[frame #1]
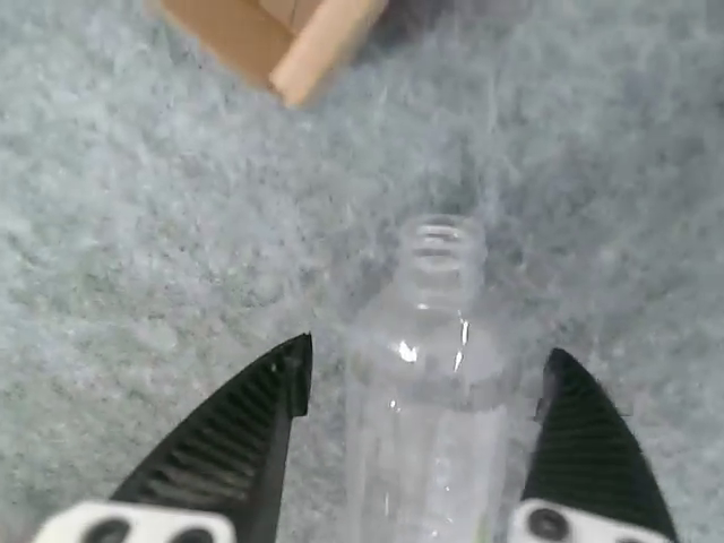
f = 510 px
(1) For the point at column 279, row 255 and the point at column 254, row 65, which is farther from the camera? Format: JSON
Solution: {"estimate": "point at column 279, row 255"}
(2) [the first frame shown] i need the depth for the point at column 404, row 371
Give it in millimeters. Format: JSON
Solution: {"estimate_mm": 148}
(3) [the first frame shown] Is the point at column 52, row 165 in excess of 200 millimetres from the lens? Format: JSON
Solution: {"estimate": false}
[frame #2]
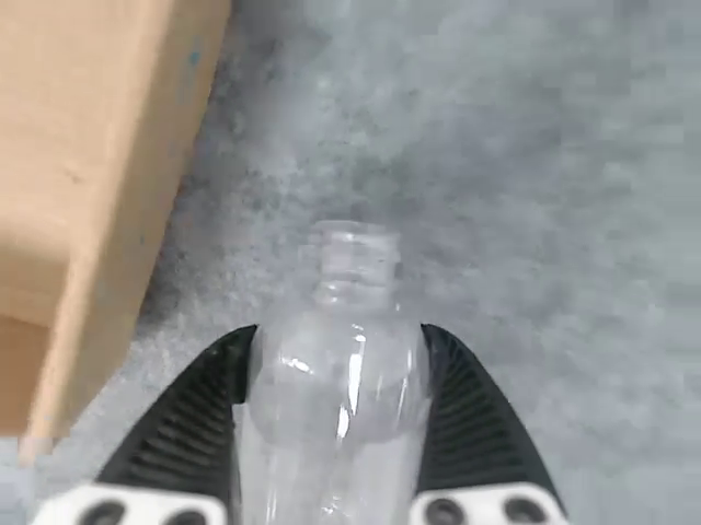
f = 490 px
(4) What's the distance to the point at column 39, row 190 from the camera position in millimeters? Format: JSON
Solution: {"estimate_mm": 144}
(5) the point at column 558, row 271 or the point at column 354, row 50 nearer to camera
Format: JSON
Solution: {"estimate": "point at column 354, row 50"}
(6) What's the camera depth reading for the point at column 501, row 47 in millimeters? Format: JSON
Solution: {"estimate_mm": 142}
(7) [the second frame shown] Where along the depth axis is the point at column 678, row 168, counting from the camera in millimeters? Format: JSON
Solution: {"estimate_mm": 157}
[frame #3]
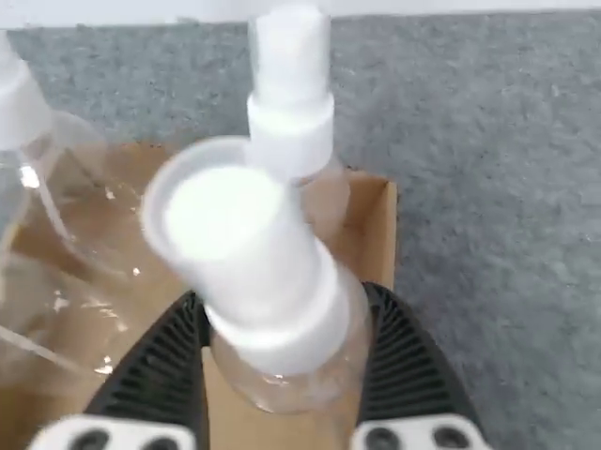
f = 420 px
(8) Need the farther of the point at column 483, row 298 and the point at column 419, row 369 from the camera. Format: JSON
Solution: {"estimate": "point at column 483, row 298"}
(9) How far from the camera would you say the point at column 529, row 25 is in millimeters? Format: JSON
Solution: {"estimate_mm": 320}
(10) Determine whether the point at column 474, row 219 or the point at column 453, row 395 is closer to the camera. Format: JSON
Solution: {"estimate": "point at column 453, row 395"}
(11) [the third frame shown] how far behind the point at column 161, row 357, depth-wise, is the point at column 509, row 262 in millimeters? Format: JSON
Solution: {"estimate_mm": 145}
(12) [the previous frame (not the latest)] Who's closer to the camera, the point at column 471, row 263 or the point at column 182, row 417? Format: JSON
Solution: {"estimate": "point at column 182, row 417"}
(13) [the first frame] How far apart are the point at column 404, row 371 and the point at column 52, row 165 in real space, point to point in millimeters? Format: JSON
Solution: {"estimate_mm": 107}
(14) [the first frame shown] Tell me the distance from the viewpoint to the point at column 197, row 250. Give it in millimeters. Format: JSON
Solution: {"estimate_mm": 136}
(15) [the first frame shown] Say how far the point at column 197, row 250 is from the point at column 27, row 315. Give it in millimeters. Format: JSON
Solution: {"estimate_mm": 58}
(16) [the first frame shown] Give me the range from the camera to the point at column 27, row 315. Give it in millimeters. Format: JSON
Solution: {"estimate_mm": 149}
